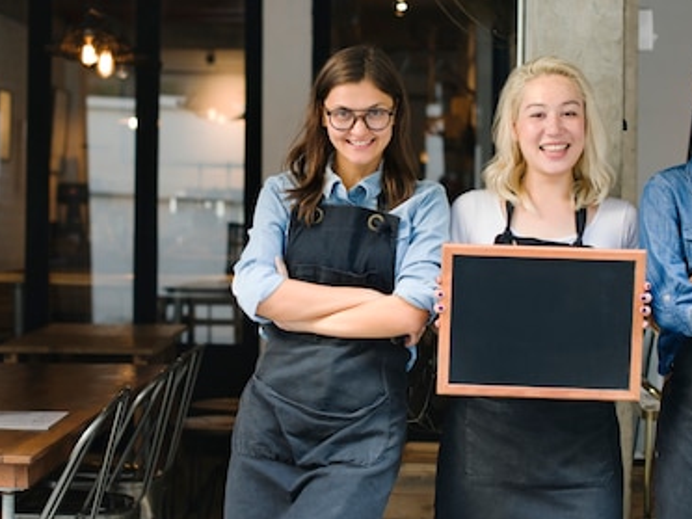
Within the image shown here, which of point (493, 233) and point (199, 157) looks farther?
point (199, 157)

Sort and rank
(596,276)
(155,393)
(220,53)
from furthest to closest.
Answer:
(220,53), (155,393), (596,276)

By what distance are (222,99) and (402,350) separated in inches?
239

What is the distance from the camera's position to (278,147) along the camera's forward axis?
8789mm

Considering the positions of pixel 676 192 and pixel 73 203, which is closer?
pixel 676 192

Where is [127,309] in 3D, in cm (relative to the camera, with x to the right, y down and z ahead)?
(-142, 33, 904)

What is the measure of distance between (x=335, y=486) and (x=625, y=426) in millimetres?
1343

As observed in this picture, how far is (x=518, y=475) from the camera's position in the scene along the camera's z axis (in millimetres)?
2941

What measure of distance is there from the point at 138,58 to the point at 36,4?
2.07 metres

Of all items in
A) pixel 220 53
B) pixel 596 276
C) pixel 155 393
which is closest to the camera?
pixel 596 276

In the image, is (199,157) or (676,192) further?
(199,157)

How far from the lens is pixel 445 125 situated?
352 inches

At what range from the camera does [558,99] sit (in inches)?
116

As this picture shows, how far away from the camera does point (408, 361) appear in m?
3.12

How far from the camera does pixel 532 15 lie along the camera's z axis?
3.84m

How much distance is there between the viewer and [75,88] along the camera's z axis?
9.07 metres

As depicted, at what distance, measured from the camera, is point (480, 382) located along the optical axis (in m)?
2.83

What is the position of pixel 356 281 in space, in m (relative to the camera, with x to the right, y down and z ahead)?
(0.02, 0.05, 3.07)

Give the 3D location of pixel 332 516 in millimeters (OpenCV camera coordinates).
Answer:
(-29, 536, 2925)

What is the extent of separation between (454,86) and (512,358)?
6224 millimetres

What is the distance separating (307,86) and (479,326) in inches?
241

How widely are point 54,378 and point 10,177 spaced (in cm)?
419

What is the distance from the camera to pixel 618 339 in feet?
9.28
